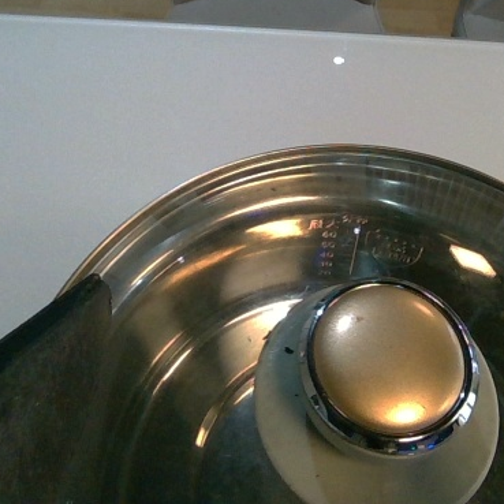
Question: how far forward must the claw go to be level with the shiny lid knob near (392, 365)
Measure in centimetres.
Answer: 1.2

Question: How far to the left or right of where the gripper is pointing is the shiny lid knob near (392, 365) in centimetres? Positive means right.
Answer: 1.7

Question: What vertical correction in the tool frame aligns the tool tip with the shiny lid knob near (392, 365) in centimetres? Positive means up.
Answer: -3.2

